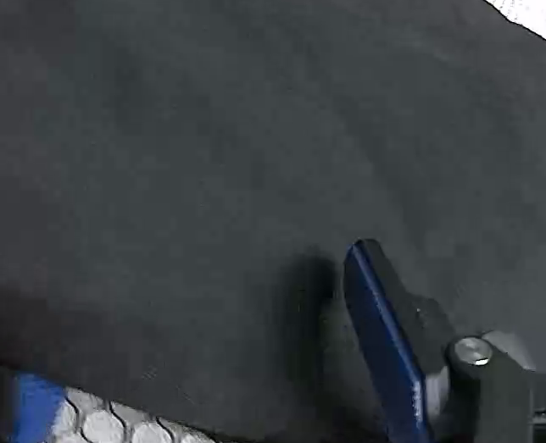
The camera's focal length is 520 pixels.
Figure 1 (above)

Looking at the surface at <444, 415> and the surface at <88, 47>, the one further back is the surface at <88, 47>.
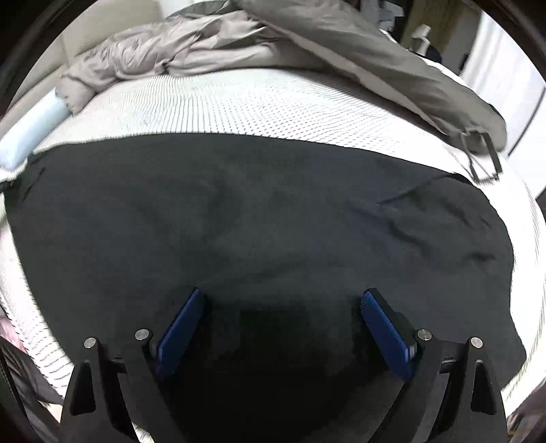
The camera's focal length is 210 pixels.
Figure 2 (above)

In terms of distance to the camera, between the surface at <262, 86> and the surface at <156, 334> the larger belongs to the surface at <262, 86>.
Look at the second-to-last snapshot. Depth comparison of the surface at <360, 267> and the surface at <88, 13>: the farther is the surface at <88, 13>.
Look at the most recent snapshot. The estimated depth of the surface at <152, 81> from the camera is 458mm.
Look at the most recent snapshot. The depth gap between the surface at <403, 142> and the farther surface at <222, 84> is 121mm.
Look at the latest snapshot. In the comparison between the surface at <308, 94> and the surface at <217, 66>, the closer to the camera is the surface at <308, 94>.
